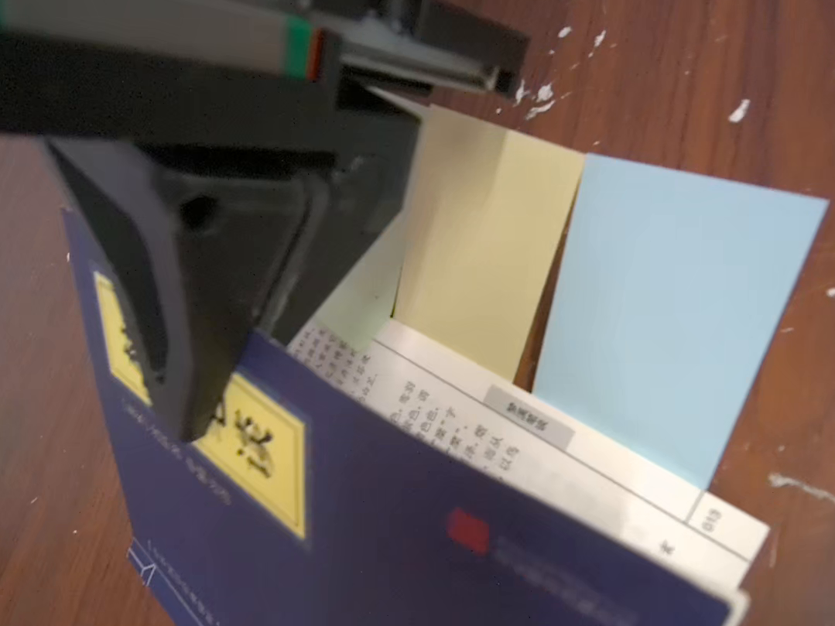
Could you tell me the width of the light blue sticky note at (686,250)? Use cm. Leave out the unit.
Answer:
6.2
